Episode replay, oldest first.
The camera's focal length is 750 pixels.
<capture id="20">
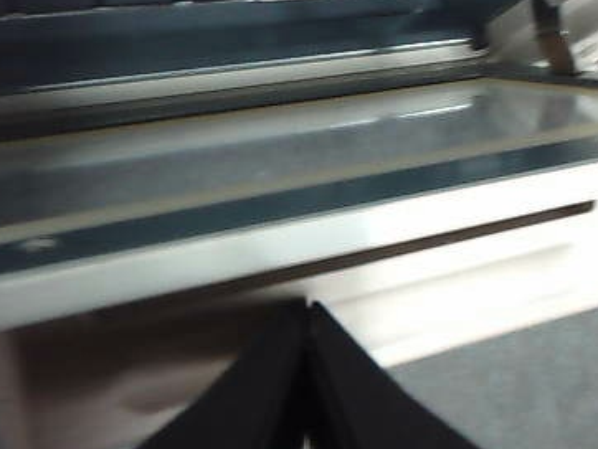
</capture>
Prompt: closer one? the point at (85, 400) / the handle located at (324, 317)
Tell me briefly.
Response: That's the handle located at (324, 317).

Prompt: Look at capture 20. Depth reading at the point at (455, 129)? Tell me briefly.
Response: It's roughly 19.4 centimeters from the lens.

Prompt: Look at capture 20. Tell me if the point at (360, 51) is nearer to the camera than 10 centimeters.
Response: no

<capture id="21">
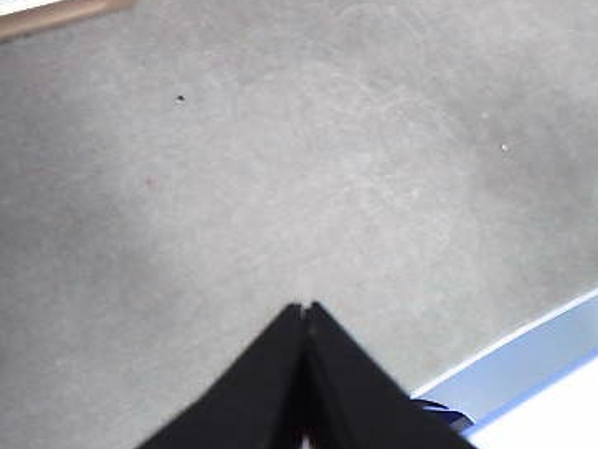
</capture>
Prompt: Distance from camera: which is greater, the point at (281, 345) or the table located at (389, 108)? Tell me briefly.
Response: The table located at (389, 108) sits farther back.

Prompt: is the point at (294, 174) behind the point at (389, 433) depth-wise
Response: yes

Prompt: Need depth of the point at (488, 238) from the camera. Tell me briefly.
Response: That's 40.3 centimeters.

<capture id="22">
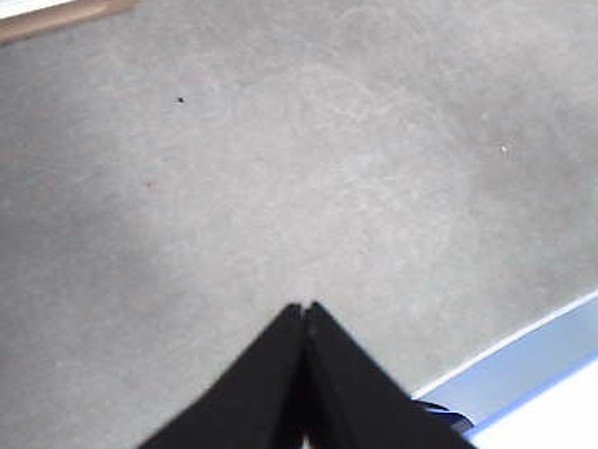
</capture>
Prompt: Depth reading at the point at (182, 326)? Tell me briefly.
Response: 34.5 centimeters.

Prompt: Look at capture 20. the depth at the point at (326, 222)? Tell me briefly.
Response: It's roughly 12.4 centimeters from the lens.

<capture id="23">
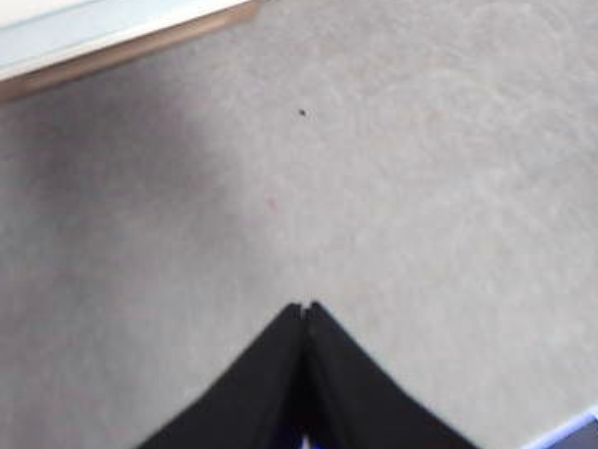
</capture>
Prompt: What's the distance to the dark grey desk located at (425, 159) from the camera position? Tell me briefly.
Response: 36.8 centimeters, roughly.

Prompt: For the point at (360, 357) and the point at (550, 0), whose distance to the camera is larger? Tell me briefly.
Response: My answer is the point at (550, 0).

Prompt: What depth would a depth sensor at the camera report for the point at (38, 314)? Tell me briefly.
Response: Depth: 32.3 centimeters.

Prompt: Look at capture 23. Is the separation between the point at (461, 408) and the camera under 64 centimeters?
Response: yes

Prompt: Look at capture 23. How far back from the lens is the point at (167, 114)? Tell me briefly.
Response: The camera is 35.6 centimeters from the point at (167, 114).

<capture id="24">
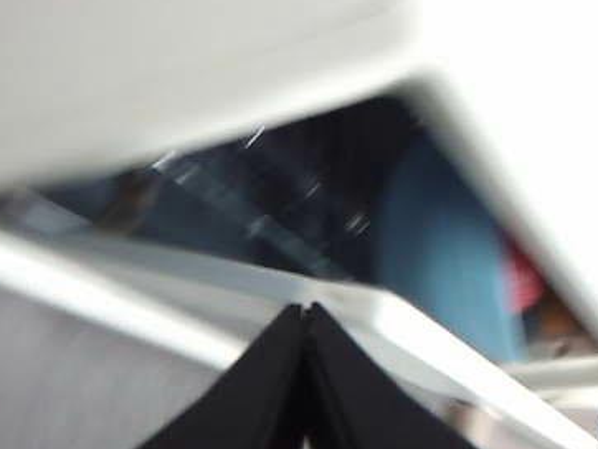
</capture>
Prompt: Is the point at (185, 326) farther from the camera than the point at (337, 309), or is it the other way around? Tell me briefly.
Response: The point at (185, 326) is more distant.

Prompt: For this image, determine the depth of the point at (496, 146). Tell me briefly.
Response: I'd say 16.3 centimeters.

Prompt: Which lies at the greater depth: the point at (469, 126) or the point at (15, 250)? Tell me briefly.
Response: The point at (15, 250) is the more distant one.

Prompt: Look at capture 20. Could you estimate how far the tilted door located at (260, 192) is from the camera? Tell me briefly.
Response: That's 14.0 centimeters.

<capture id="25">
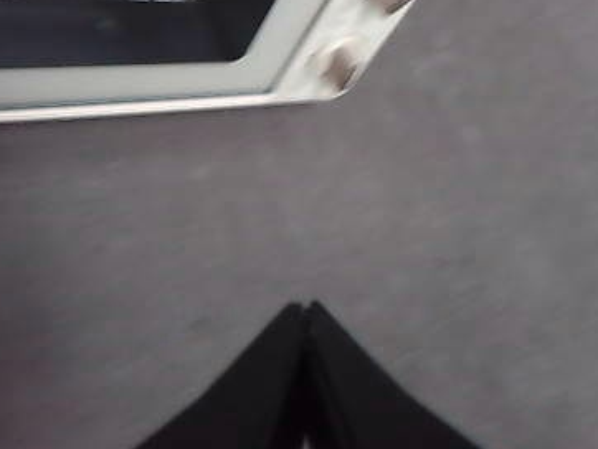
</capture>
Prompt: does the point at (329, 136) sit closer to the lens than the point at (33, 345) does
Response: no

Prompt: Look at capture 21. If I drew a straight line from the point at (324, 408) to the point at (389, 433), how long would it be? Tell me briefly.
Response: They're about 1.3 centimeters apart.

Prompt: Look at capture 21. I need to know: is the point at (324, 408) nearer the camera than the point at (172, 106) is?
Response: yes

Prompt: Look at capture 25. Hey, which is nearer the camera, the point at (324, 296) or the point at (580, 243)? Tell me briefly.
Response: It looks like the point at (324, 296) is nearer.

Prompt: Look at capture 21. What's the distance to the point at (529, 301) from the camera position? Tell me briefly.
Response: Its depth is about 39.8 centimeters.

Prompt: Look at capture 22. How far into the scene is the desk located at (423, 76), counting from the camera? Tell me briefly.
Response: 42.5 centimeters, roughly.

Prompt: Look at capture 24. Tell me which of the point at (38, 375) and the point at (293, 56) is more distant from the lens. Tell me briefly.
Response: The point at (38, 375) is deeper.

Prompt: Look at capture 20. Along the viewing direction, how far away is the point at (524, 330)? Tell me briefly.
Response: Approximately 34.9 centimeters.

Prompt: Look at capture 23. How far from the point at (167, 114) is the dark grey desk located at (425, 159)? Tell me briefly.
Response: I get 12.7 centimeters.

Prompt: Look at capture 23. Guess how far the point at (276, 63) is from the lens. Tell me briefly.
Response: Close to 37.1 centimeters.

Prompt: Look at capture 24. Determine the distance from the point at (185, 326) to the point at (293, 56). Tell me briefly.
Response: Estimated: 20.9 centimeters.

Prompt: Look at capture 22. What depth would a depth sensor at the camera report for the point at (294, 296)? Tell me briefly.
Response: About 36.3 centimeters from the camera.

